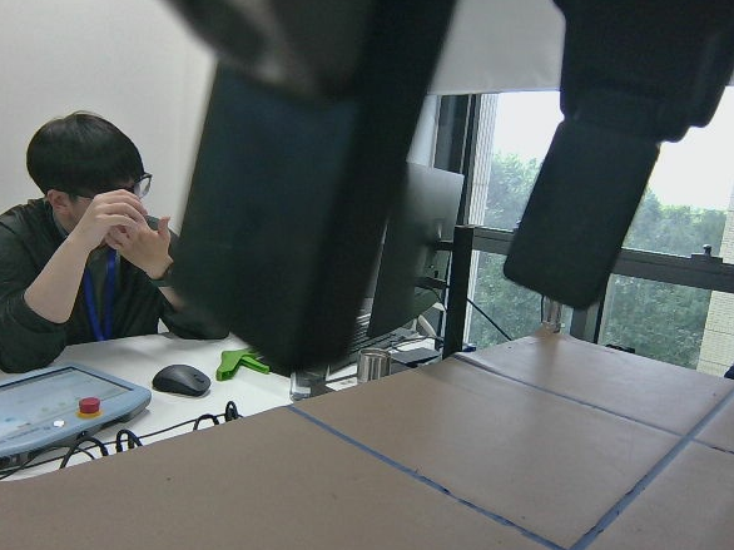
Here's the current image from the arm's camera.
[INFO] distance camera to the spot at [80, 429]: 32.1 inches
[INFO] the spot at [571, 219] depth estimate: 5.2 inches
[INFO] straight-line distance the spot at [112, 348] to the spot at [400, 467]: 32.8 inches
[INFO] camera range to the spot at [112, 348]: 48.8 inches
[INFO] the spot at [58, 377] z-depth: 38.8 inches
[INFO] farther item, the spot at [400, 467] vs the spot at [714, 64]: the spot at [400, 467]
